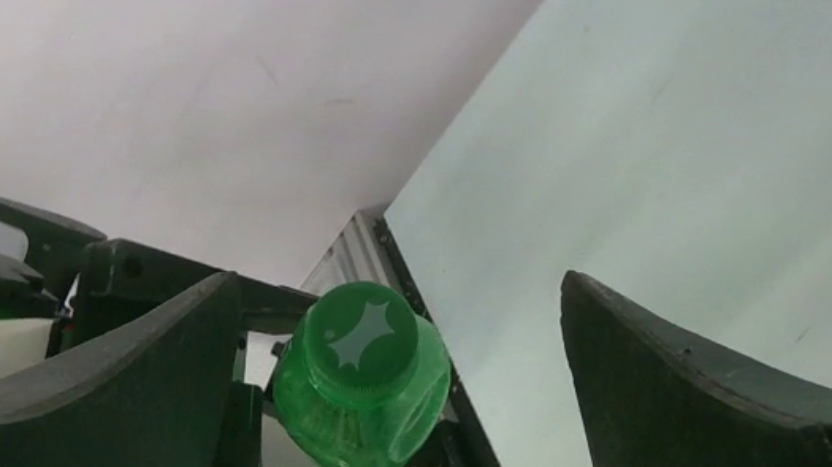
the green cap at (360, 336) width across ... 31 mm.
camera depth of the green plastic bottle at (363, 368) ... 160 mm.
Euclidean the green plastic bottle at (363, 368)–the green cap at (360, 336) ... 8 mm.
